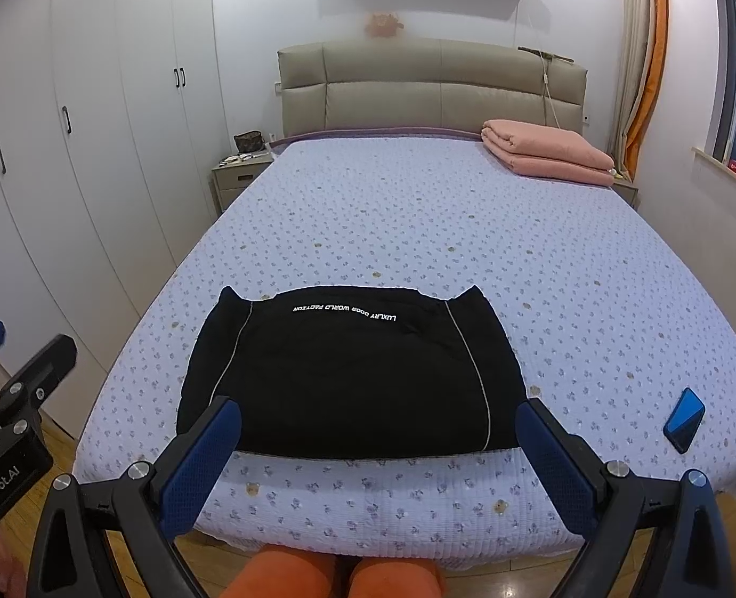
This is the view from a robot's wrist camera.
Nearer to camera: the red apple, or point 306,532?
no red apple visible
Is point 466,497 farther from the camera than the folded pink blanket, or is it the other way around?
the folded pink blanket
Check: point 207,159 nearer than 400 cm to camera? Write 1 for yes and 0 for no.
1
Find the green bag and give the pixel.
no green bag in view
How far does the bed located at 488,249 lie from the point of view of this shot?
about 75.2 cm
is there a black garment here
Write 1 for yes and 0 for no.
1
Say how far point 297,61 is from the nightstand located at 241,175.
about 76.9 cm
